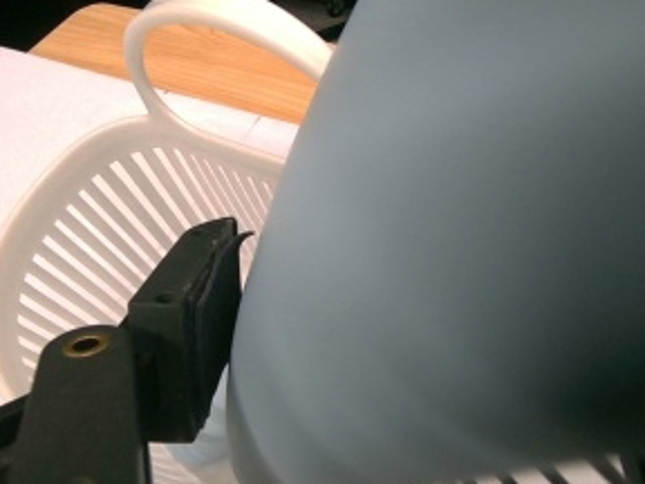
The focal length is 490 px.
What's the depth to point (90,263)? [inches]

The depth is 7.1 inches.

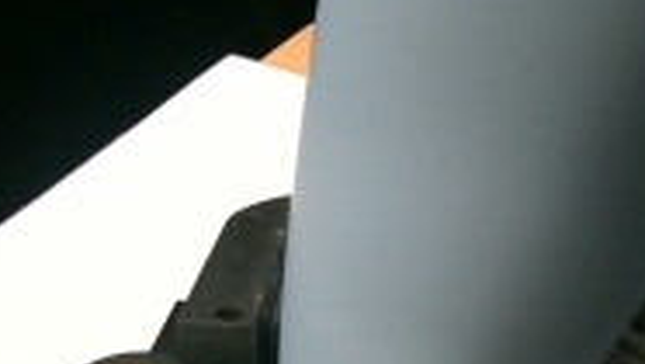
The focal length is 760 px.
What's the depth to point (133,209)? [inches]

The depth is 20.2 inches.

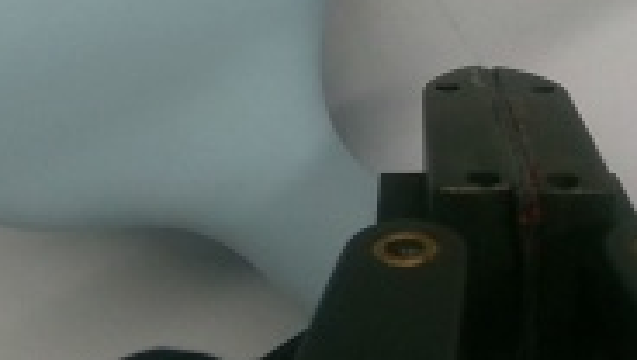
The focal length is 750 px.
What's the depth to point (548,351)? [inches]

The depth is 3.3 inches.

